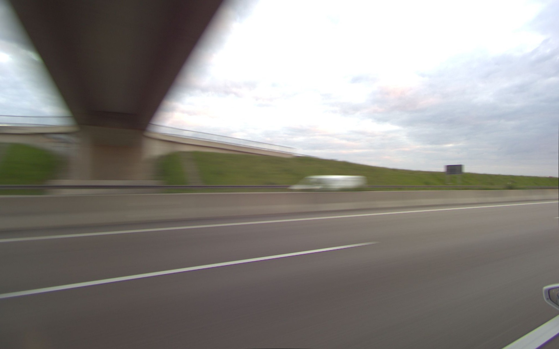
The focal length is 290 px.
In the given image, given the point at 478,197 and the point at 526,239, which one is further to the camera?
the point at 478,197

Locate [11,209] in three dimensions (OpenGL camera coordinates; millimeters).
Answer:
(-6745, -801, -7166)

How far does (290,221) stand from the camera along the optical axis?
942 centimetres

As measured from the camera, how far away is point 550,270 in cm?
487

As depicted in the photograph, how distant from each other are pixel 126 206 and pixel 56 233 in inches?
70.3

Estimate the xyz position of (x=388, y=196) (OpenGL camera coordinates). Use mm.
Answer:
(5339, -959, -14326)

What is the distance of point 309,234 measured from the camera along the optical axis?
24.2 ft

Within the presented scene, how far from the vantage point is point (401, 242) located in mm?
6801

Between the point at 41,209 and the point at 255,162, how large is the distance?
3215 cm

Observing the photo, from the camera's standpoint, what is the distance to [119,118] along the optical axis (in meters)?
22.0

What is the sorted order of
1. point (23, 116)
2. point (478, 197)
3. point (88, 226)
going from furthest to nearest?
point (23, 116) → point (478, 197) → point (88, 226)

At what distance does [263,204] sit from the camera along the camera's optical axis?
35.2 ft

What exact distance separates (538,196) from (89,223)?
30.3 metres

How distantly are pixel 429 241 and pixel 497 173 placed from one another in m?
84.6

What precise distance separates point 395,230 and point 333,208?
13.5 ft

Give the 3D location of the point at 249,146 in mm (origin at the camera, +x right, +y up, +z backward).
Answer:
(-4767, 4256, -41965)

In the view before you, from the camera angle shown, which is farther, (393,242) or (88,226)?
(88,226)

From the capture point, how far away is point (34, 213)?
24.2ft

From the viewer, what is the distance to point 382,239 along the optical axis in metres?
7.02

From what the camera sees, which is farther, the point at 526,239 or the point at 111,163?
the point at 111,163

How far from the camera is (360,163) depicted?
52.0 m

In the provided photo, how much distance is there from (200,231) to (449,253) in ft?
19.2

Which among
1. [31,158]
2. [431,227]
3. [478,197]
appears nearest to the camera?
[431,227]
